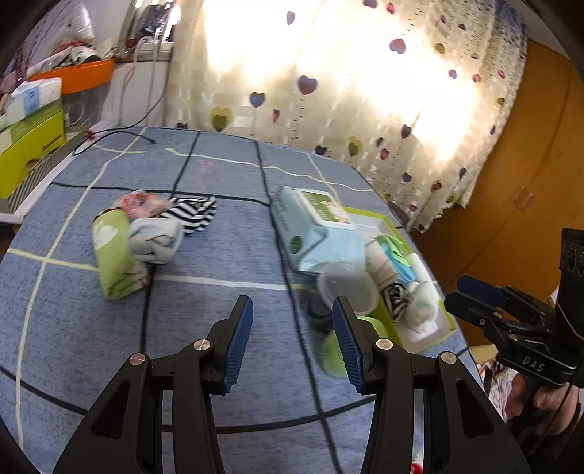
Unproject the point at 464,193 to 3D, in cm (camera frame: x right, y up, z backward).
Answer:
(86.2, 25.2, -84.1)

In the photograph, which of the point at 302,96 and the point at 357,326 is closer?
the point at 357,326

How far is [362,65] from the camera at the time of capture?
50.5 centimetres

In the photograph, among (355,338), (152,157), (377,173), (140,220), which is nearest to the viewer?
(355,338)

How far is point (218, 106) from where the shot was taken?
0.513 m

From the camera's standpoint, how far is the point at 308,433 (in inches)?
6.08

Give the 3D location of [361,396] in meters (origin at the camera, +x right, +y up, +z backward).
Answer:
(0.079, -0.167, -0.196)

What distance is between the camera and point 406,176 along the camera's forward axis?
3.017 ft

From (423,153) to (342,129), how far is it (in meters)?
0.426

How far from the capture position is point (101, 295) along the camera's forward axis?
170 mm

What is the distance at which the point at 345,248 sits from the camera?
280 millimetres

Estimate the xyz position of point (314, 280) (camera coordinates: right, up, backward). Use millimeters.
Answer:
(32, -48, -295)

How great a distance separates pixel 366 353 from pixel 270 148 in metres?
0.594

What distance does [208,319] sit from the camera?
8.21 inches

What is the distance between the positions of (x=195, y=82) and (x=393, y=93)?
621 mm

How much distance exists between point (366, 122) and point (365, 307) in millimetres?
695

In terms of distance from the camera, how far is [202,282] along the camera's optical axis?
235 mm

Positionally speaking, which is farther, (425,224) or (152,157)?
(425,224)

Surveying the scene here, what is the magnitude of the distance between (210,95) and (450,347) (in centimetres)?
79.5

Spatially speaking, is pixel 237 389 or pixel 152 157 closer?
pixel 237 389

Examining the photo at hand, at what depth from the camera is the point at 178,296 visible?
21.2 centimetres

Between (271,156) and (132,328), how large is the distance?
0.495 meters

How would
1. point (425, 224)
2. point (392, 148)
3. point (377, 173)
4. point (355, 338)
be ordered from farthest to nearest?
point (425, 224), point (377, 173), point (392, 148), point (355, 338)
